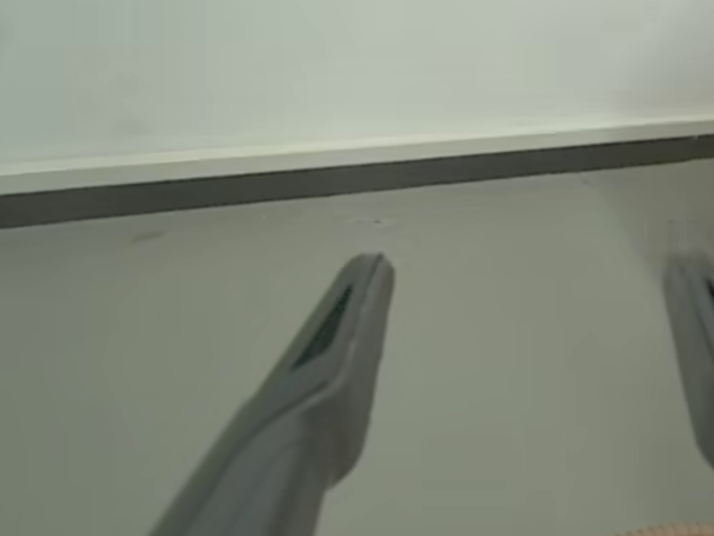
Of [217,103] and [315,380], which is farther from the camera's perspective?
[217,103]

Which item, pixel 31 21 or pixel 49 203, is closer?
pixel 31 21

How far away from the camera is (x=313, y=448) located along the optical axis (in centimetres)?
8.1

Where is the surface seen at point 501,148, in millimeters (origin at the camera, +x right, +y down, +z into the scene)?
(158, -131, 727)

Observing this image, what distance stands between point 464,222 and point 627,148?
0.235 m

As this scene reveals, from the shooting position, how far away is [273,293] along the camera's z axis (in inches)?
25.96

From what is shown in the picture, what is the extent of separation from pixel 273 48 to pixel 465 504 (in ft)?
1.373

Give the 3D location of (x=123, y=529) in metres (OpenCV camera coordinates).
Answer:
(-0.156, 0.179, 0.518)

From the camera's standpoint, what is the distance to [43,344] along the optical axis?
0.622 meters

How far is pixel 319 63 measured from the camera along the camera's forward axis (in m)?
0.637

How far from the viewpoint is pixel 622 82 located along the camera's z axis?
710 millimetres

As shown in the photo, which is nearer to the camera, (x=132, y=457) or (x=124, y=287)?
(x=132, y=457)

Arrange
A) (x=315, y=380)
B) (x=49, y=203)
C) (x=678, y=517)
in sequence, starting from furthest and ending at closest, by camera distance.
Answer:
(x=49, y=203) > (x=678, y=517) > (x=315, y=380)

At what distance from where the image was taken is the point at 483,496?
52.3 cm

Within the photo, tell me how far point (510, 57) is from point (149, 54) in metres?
0.331

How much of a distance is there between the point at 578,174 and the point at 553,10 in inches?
8.74

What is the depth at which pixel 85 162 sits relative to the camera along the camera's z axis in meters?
0.669

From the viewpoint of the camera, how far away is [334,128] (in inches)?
27.33

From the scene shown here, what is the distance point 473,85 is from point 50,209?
1.374 ft

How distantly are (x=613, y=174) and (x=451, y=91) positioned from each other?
0.813 feet

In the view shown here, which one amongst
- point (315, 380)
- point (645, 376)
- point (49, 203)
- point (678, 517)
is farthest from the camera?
point (49, 203)

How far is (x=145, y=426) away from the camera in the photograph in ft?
1.872

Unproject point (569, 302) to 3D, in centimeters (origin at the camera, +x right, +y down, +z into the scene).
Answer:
(21.1, 3.7, 65.2)
